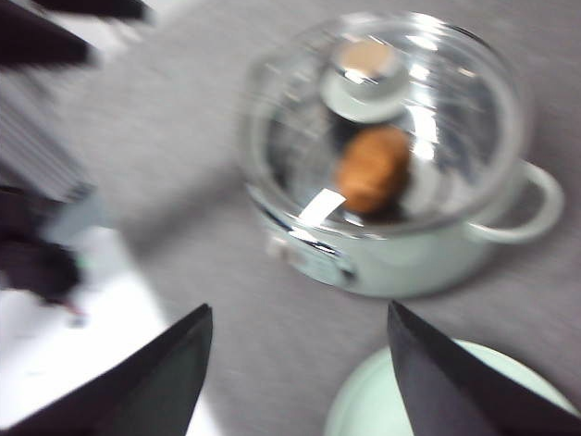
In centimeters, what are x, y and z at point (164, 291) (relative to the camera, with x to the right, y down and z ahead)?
(-14.3, 8.3, 47.8)

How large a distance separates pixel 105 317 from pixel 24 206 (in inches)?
5.72

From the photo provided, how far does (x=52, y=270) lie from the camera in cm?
47.1

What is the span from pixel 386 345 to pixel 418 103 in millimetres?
247

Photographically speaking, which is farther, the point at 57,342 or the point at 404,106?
the point at 57,342

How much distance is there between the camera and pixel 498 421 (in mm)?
69

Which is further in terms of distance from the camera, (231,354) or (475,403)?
(231,354)

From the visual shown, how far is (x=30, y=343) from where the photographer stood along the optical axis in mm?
486

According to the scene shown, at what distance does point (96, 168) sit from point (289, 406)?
1.411 feet

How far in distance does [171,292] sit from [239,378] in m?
0.128

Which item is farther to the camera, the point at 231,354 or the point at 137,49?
the point at 137,49

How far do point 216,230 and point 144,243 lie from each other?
0.092 metres

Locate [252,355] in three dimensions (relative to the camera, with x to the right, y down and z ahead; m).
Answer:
(-0.038, 0.136, 0.417)

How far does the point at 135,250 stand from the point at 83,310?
8.7cm

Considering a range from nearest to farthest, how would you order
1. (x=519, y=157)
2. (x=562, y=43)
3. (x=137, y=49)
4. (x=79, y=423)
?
(x=79, y=423) < (x=519, y=157) < (x=562, y=43) < (x=137, y=49)

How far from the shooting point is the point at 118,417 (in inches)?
2.82

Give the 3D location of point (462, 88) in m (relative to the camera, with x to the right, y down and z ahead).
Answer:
(0.160, -0.121, 0.389)

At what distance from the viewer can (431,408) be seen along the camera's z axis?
0.092 metres

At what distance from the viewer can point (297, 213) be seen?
13.03 inches

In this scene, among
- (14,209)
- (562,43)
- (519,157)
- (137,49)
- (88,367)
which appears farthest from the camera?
(137,49)

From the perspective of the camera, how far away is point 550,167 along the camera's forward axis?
44.3cm

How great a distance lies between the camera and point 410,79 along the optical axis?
322mm

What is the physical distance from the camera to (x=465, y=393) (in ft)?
0.253
